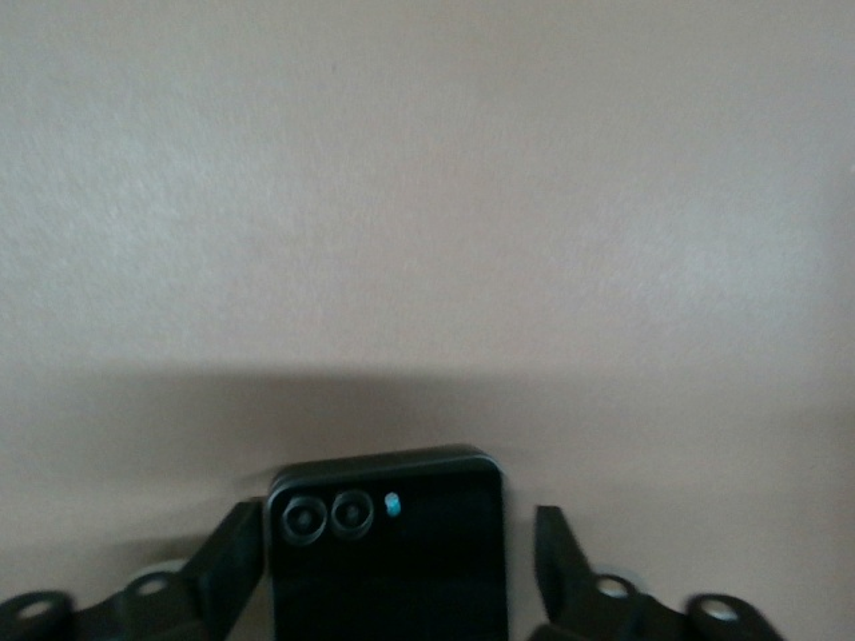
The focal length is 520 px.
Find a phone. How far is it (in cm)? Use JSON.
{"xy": [388, 541], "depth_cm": 13.9}
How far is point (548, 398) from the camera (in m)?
0.179
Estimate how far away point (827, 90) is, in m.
0.211
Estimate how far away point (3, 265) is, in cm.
13.3
